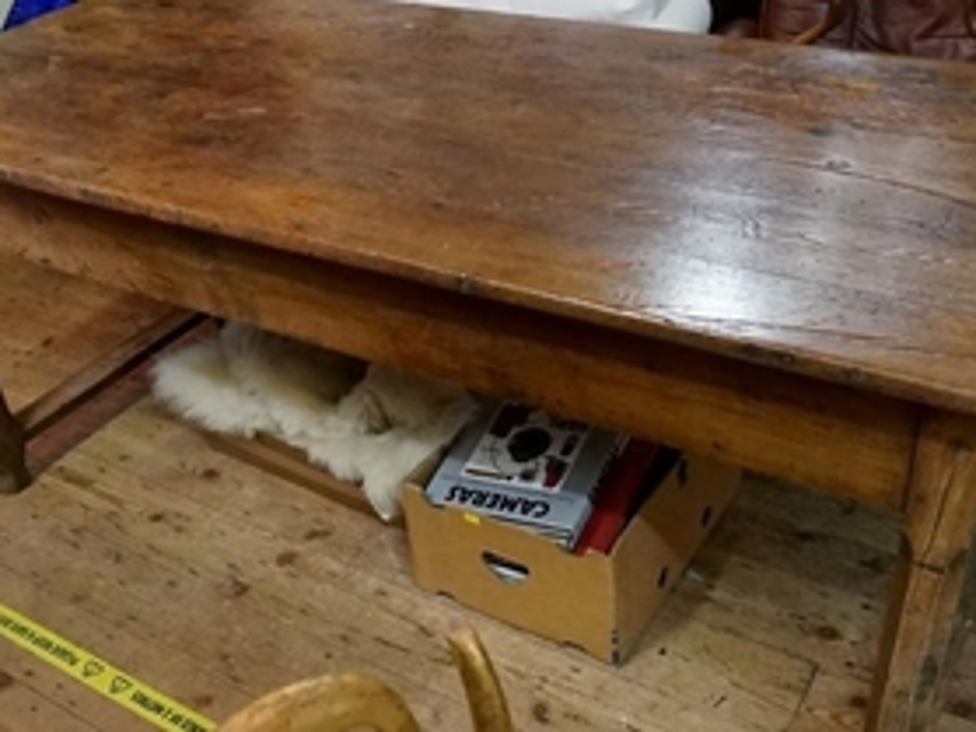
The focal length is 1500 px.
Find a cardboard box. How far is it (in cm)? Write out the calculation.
Pixel: (568, 576)
Endpoints: (414, 579), (701, 544)
Size in the image = sqrt((701 - 414)**2 + (579 - 544)**2) = 289 px
Actual size ~ 44.7 cm
Depth = focal length * actual size / size in the image = 1500 * 44.7 / 289 = 232.0 cm
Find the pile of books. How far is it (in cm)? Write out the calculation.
Pixel: (547, 474)
Endpoints: (442, 460), (645, 488)
Size in the image = sqrt((645 - 442)**2 + (488 - 460)**2) = 205 px
Actual size ~ 31.5 cm
Depth = focal length * actual size / size in the image = 1500 * 31.5 / 205 = 230.5 cm
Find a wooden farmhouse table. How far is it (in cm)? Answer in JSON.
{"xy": [582, 246], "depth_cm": 181.9}
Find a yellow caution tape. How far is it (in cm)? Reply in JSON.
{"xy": [113, 684], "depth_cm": 235.9}
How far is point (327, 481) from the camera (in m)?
2.69
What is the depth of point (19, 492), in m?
2.78
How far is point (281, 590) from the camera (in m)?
2.50
